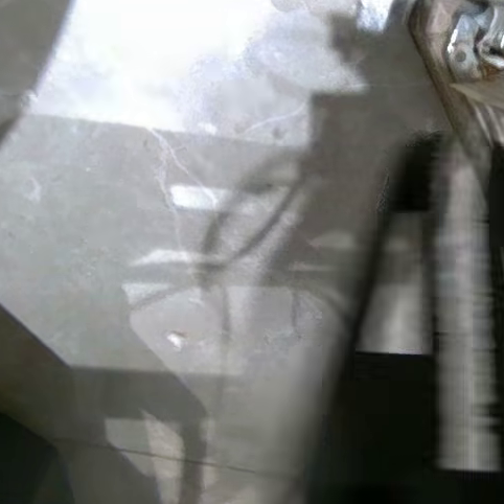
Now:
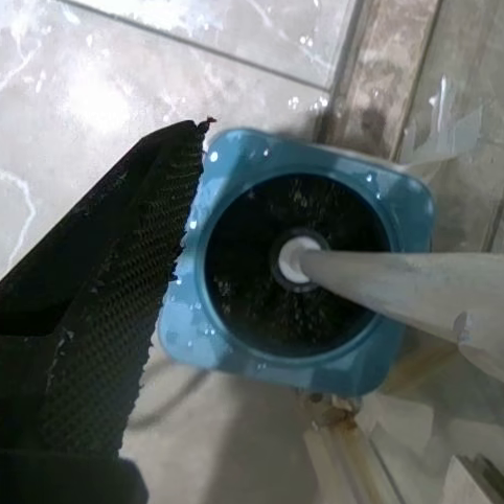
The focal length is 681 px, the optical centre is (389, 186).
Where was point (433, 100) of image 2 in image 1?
out of view
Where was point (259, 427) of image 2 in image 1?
[406, 98]
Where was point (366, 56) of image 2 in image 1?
out of view
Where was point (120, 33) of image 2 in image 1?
out of view
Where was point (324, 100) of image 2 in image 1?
out of view
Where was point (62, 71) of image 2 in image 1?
out of view
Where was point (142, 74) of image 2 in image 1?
out of view
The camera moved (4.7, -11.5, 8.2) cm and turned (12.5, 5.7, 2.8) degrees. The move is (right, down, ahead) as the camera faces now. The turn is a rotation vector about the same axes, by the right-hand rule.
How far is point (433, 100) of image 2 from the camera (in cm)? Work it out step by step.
Match in image 1: out of view, so can't triangulate
Depth by eye ≈ 41.2 cm
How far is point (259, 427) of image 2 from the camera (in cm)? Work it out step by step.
Match in image 1: (406, 98)
Lens distortion: small
Corrected for the turn = (406, 98) rotated by (-12.5, -5.7, -2.8) degrees = (337, 248)
Shift in y = 248 - 427 = -179 px
Pixels from centre = 248 - 186 = 62 px
Depth = (focal length · move down - pixels from centre · move ahead) / shift = (681 · (-11.5) - 62 · 8.2) / (-179) = (-7831.5 - 508.4) / (-179) = -8339.9 / (-179) = 46.6 cm
